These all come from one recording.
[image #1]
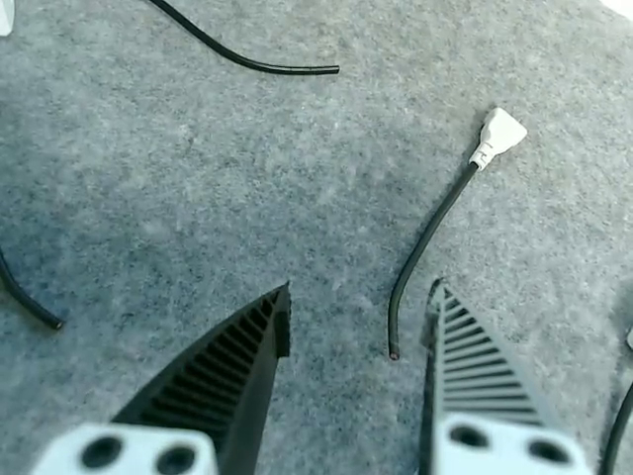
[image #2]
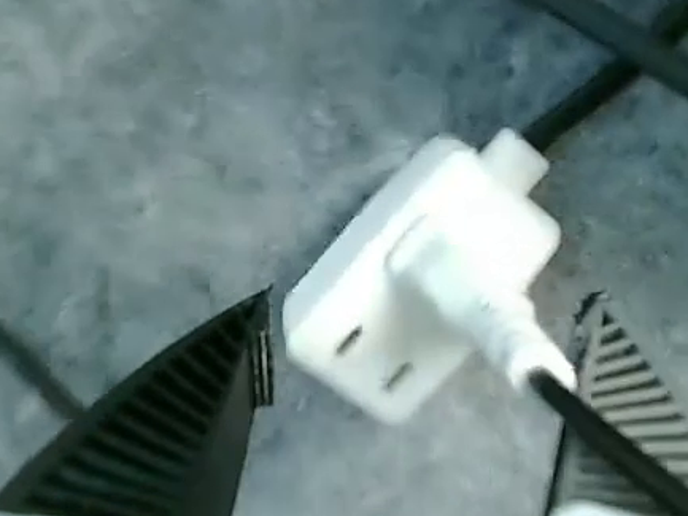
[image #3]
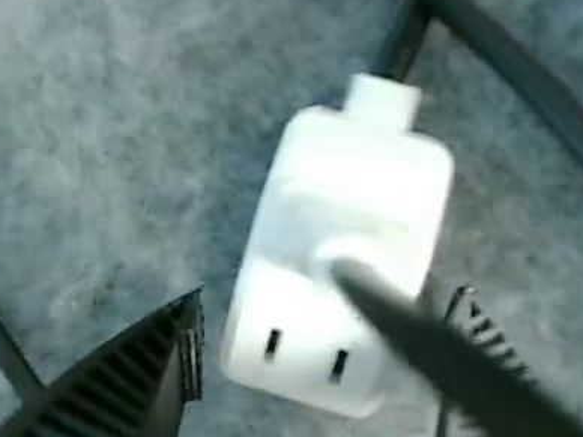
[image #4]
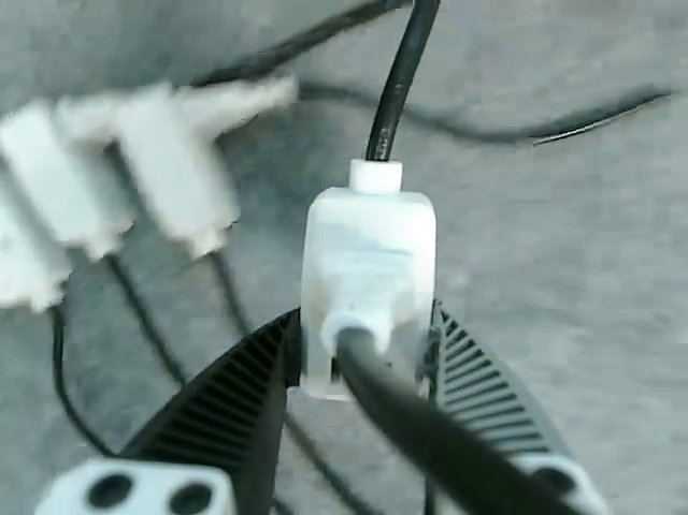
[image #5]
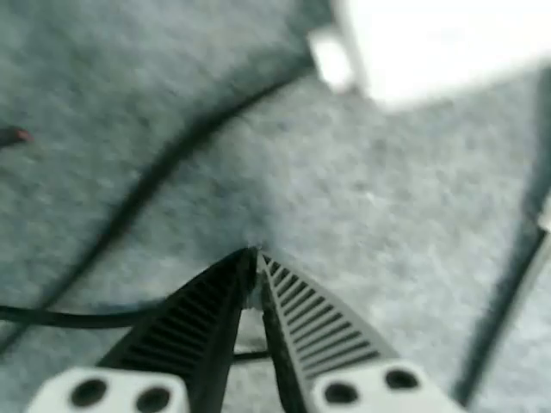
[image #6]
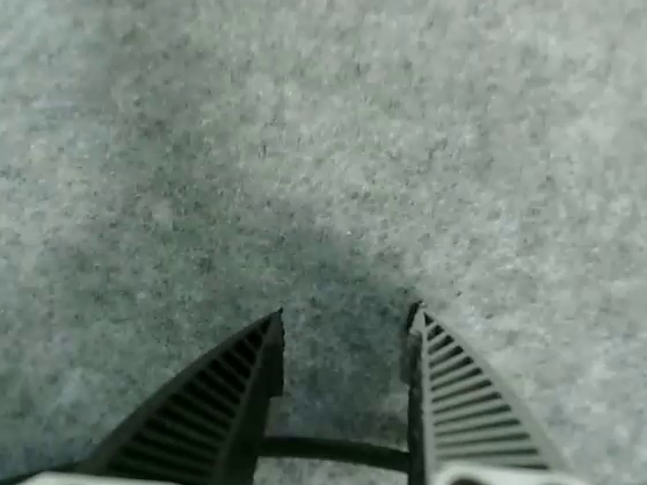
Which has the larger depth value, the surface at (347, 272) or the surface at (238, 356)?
the surface at (347, 272)

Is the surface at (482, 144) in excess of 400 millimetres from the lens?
no

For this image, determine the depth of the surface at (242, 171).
roughly 171 millimetres

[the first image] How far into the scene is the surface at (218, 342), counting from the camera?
roughly 107 millimetres

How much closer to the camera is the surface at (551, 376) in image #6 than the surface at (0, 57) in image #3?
43 millimetres

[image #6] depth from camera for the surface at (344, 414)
roughly 148 millimetres

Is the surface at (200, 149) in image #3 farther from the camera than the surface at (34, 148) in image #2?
no

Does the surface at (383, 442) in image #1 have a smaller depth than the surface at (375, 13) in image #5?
no

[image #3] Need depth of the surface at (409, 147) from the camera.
roughly 119 millimetres

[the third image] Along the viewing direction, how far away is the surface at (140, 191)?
roughly 167 millimetres

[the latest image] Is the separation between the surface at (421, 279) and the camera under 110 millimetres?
no

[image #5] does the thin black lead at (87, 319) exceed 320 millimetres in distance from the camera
no

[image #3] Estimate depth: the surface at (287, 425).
roughly 169 millimetres

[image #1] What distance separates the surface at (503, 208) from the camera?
roughly 245 millimetres

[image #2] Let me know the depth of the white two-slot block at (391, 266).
roughly 142 millimetres

